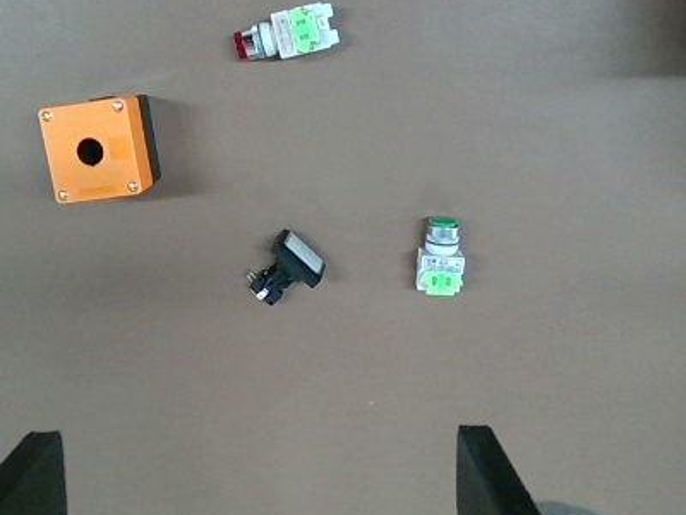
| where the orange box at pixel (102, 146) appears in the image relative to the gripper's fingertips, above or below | above |
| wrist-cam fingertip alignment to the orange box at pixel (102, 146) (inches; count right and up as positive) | (-6.0, 2.5) |
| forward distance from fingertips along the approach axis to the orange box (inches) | 14.4 |
